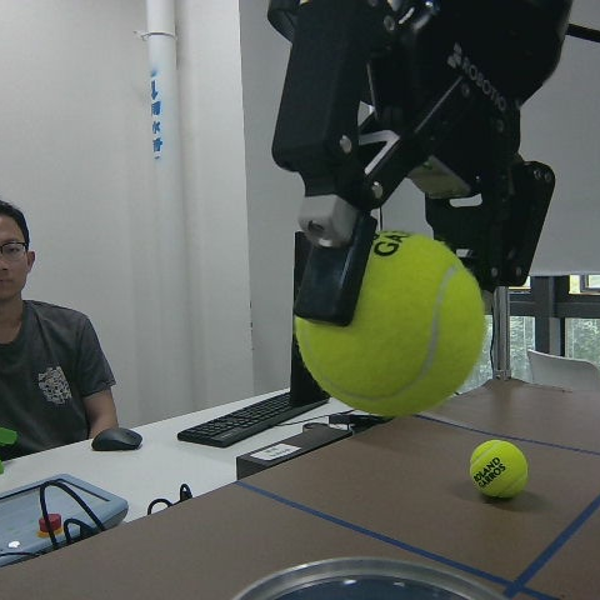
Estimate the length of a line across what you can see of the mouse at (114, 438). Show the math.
True size ~ 10.1 cm
Opposite edges: (92, 440), (141, 437)
Size in pixels = sqrt((141 - 92)**2 + (440 - 437)**2) = 49 px
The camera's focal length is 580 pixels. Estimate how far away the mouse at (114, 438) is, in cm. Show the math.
Distance from the camera = focal length * true size / size in pixels = 580 * 10.1 / 49 = 119.6 cm
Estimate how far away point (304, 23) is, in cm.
18.5
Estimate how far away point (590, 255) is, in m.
2.505
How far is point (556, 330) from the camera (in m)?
2.705
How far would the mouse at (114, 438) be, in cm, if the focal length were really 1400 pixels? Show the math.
Distance from the camera = focal length * true size / size in pixels = 1400 * 10.1 / 49 = 288.6 cm
